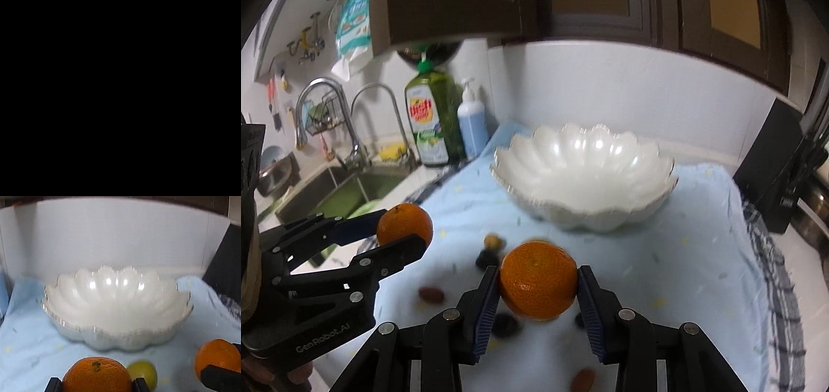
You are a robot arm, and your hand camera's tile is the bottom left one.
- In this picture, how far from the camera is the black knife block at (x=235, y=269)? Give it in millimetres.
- 476mm.
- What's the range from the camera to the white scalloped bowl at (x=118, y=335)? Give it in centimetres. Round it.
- 25cm.
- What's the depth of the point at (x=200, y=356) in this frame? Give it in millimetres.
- 146mm.
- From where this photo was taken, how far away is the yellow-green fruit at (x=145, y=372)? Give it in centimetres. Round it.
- 22cm.
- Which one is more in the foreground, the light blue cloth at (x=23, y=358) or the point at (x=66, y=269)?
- The light blue cloth at (x=23, y=358).
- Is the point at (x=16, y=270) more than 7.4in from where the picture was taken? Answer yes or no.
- Yes.
